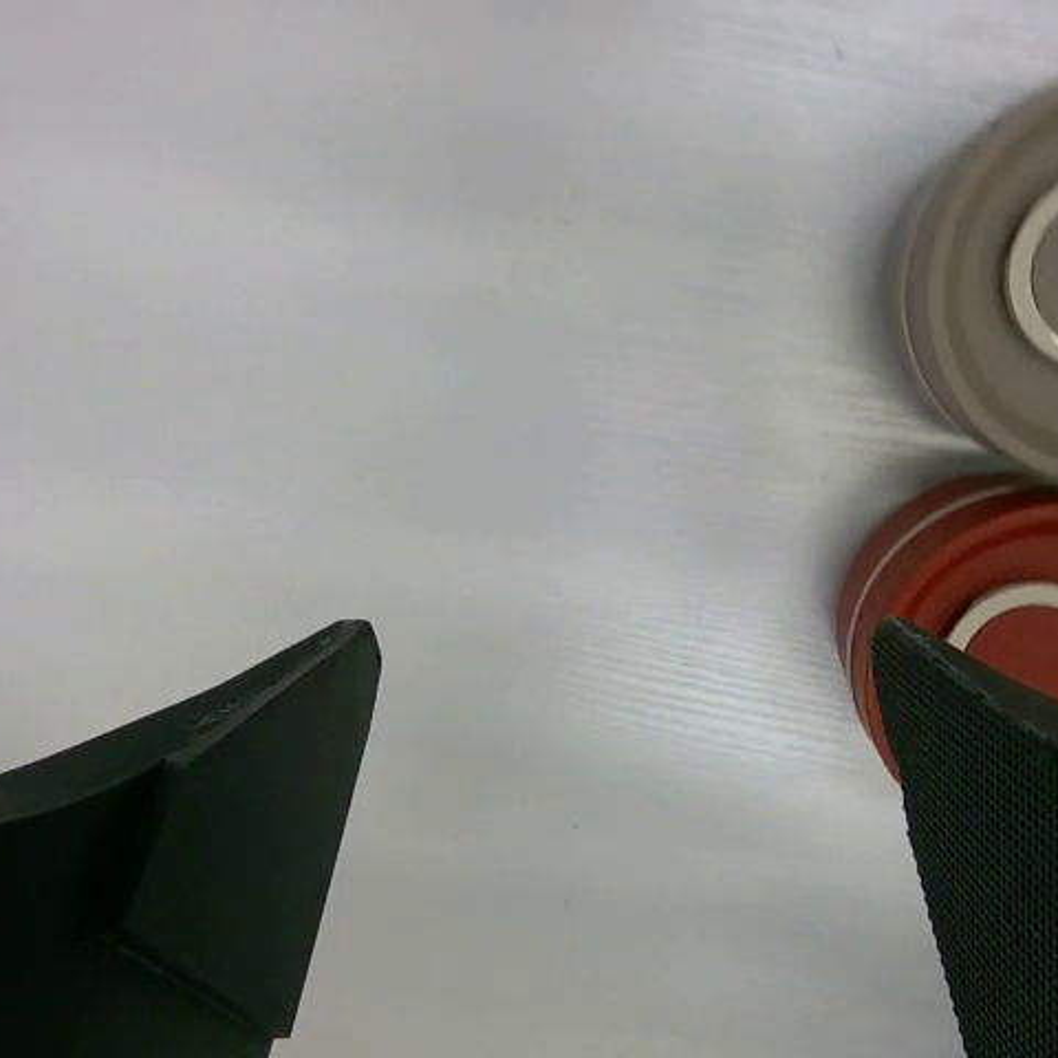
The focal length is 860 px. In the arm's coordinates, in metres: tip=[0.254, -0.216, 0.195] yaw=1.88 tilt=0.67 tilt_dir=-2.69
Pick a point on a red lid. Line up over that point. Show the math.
Red lid: at (1056, 585)
Going straight down, the gripper lands at: (673, 483)
Gap right in the image ≈ 0.120 m
Gap up in the image ≈ -0.022 m
Image right, in the arm's axes = (cos(yaw), sin(yaw)) = (cos(1.88), sin(1.88)) = (-0.304, 0.953)
Image up, in the arm's axes = (-sin(yaw), cos(yaw)) = (-0.953, -0.304)
Move = gap right × image right + gap up × image up = 0.120 × (-0.304, 0.953) + (-0.022) × (-0.953, -0.304) = (-0.016, 0.121) m
Goal = tip + move = (0.254, -0.216) + (-0.016, 0.121) = (0.238, -0.095) m
Distance to move = √((-0.016)² + 0.121²) = 0.122 m
Already lined up (within 0.02 m)? 0.122 ≥ 0.02, so no
